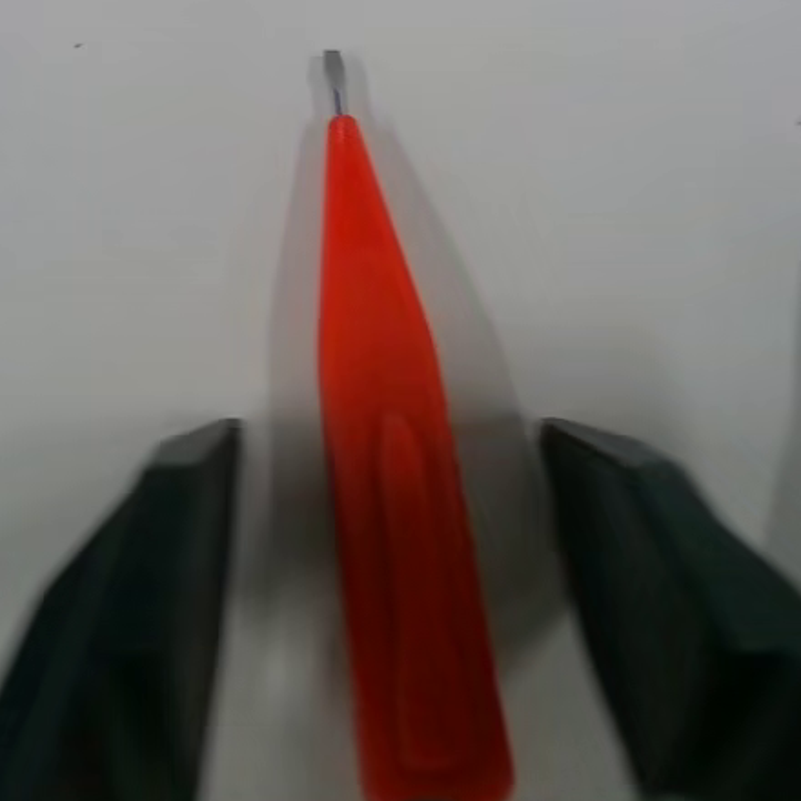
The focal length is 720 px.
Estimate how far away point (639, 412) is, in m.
0.10
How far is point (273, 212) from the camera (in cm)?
11.4
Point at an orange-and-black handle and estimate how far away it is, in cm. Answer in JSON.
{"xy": [430, 719], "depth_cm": 8.5}
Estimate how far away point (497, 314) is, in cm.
11.2
